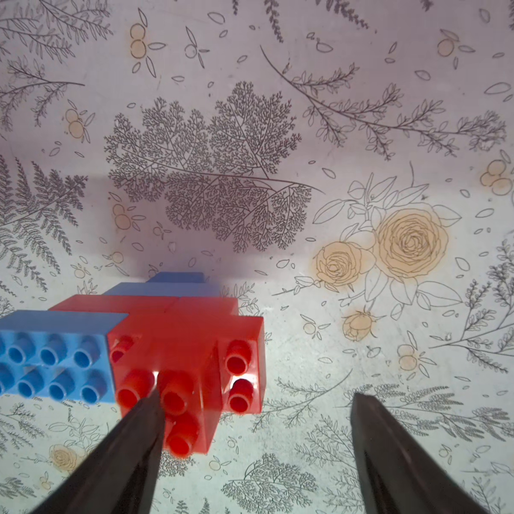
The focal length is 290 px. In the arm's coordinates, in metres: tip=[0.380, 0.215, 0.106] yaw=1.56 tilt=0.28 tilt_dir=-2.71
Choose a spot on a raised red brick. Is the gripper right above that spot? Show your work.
Raised red brick: pixel (192, 419)
Going straight down, the gripper lands at: (281, 305)
Offset right in the image ≈ -0.025 m
Offset up in the image ≈ 0.000 m
Image right, in the arm's axes = (cos(yaw), sin(yaw)) = (cos(1.56), sin(1.56)) = (0.011, 1.000)
Image up, in the arm's axes = (-sin(yaw), cos(yaw)) = (-1.000, 0.011)
Move = offset right * image right + offset up * image up = -0.025 * (0.011, 1.000) + 0.000 * (-1.000, 0.011) = (0.000, -0.025) m
Target = tip + move = (0.380, 0.215) + (0.000, -0.025) = (0.380, 0.190) m
Length of the move = sqrt(0.000^2 + (-0.025)^2) = 0.025 m
Lined up (within 0.02 m)? 0.025 >= 0.02, so no
